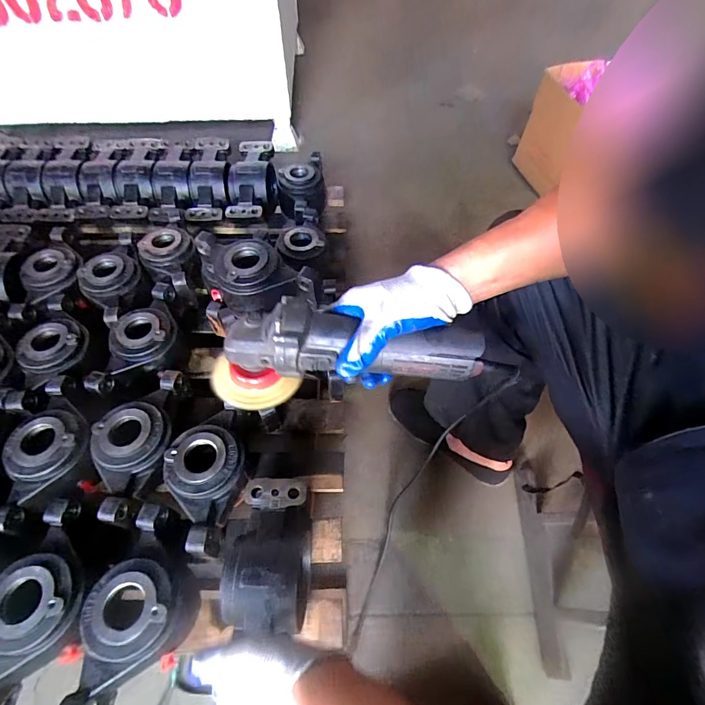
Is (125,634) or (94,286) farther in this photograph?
(94,286)

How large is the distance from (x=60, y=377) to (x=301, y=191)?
618 mm

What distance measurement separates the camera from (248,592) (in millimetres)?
460

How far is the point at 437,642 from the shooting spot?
0.61 metres

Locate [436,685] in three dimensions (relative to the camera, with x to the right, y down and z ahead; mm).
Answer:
(121, 481, 572)

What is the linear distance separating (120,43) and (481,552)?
4.926ft

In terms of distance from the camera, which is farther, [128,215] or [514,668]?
[128,215]

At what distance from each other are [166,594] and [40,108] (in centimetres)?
149.1

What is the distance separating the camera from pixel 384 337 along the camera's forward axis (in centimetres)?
37.8

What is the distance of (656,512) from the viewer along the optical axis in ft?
0.84

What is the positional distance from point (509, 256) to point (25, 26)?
4.501ft

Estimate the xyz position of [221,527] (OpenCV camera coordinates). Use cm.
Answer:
(-18.3, 24.4, 55.3)

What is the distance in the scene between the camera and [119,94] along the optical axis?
1250mm

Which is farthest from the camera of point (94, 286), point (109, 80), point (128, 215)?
point (109, 80)

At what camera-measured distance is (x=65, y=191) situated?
89.7 centimetres

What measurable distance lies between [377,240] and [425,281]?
812 mm

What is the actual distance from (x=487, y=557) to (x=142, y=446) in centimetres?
57.8

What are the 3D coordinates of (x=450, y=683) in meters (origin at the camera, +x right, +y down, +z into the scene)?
(0.142, 0.481, 0.574)

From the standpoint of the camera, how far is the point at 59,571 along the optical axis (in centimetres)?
47.7

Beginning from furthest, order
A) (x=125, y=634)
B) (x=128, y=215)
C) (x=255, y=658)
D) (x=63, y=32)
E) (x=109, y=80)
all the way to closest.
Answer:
(x=109, y=80)
(x=63, y=32)
(x=128, y=215)
(x=125, y=634)
(x=255, y=658)

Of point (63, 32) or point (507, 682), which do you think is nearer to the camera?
point (507, 682)

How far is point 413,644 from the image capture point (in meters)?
0.61

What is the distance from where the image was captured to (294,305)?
1.349 ft
